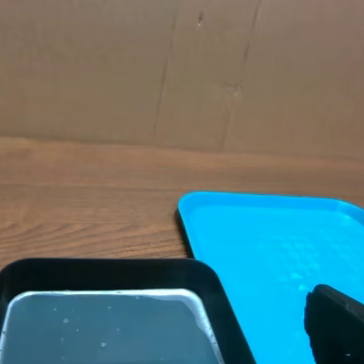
* **viewer distance to the black rectangular basin at pixel [107, 272]:** 296 mm.
* **L/R offset to the black rectangular basin at pixel [107, 272]:** 36 mm to the left.
